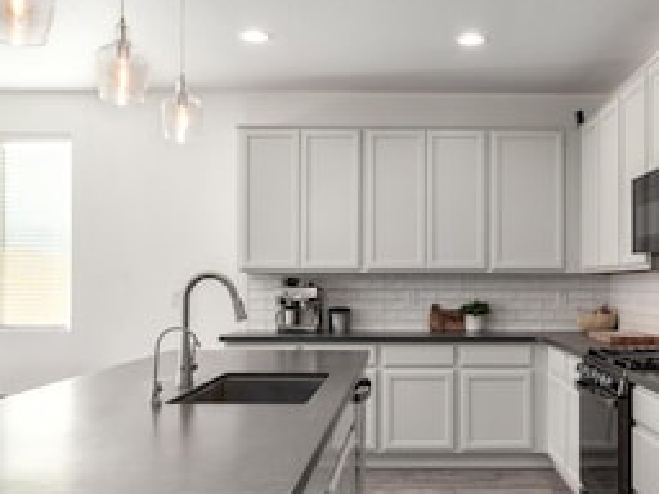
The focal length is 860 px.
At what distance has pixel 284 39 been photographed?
198 inches

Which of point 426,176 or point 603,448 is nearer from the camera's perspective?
point 603,448

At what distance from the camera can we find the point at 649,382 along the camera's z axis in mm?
3072

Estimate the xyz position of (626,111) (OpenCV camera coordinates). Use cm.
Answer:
(165, -75, 466)

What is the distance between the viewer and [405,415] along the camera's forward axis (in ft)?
18.4

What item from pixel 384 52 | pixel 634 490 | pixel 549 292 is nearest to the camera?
pixel 634 490

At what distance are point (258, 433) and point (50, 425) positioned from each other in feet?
1.67

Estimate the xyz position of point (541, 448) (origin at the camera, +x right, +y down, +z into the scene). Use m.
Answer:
(1.40, 1.33, 5.52)

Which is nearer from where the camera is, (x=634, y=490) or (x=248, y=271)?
(x=634, y=490)

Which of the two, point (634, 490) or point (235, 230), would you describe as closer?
point (634, 490)

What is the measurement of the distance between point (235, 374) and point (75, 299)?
3653 mm

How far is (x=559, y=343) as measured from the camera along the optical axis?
5037mm

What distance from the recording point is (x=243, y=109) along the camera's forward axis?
6388 millimetres

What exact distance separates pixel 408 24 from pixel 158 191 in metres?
2.59

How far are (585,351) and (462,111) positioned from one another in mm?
2398

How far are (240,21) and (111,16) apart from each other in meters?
0.67

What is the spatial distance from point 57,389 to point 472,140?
3.82 m

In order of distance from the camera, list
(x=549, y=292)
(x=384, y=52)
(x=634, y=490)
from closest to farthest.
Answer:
(x=634, y=490)
(x=384, y=52)
(x=549, y=292)

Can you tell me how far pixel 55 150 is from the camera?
6615 millimetres

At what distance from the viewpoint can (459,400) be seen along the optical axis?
5.60 meters

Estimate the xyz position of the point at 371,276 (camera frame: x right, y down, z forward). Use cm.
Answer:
(32, 22, 630)

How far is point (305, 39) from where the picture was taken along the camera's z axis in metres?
5.02

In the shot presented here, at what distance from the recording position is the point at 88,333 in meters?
6.50
